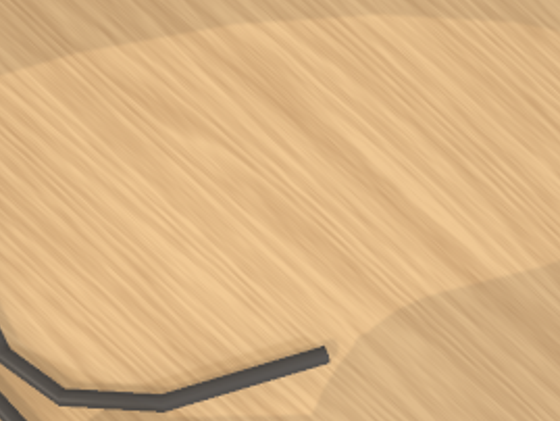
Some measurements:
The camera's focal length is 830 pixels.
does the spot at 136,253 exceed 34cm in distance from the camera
No
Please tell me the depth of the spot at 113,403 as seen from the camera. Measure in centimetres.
18.4cm
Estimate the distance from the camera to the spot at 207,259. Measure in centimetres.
19.4cm
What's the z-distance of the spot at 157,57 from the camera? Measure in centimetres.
20.0cm
